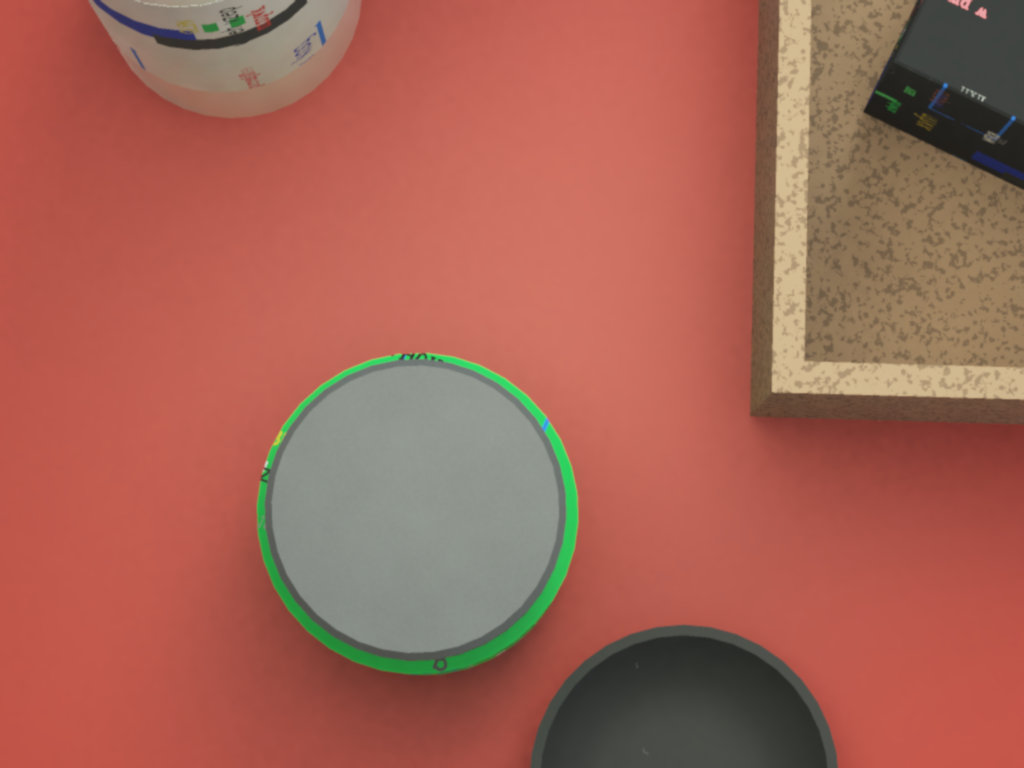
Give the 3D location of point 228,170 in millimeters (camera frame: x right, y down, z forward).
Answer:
(-83, -63, 910)

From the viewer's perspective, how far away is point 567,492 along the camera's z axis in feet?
2.70

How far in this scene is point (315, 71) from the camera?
894 mm

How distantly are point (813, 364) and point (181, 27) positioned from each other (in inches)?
7.49

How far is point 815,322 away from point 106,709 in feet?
0.77

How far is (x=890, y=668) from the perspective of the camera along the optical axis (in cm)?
89.6

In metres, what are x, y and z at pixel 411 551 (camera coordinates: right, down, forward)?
(-0.026, 0.044, 0.805)

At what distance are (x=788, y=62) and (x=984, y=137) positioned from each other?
68 millimetres

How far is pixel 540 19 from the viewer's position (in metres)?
0.92

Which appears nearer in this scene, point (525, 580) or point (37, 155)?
point (525, 580)

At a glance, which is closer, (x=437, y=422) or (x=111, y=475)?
(x=437, y=422)

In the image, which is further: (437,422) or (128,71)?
(128,71)

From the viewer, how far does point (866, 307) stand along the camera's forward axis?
0.90 meters

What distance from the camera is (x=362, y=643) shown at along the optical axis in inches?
31.62

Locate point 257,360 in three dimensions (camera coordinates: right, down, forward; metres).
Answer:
(-0.074, -0.007, 0.905)

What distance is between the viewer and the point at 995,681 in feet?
2.94

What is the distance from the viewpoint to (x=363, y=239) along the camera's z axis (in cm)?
90.8

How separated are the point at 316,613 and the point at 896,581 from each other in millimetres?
188

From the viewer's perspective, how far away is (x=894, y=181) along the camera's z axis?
2.977ft

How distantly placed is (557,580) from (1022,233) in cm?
18.7

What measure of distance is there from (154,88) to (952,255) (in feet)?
0.78
